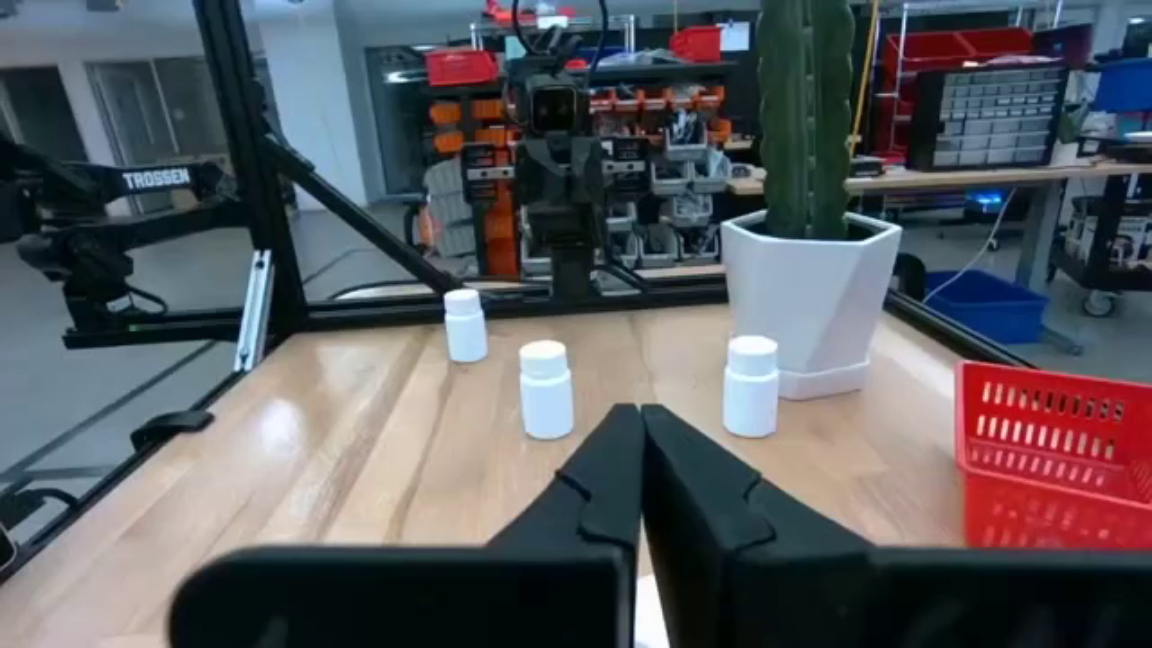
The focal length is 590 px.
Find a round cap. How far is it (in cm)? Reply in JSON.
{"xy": [542, 353], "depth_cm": 44.4}
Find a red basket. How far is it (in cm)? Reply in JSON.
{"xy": [1053, 429], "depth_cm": 39.0}
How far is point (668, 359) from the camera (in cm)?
58.7
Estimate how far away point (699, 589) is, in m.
0.07
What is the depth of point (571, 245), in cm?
71.9
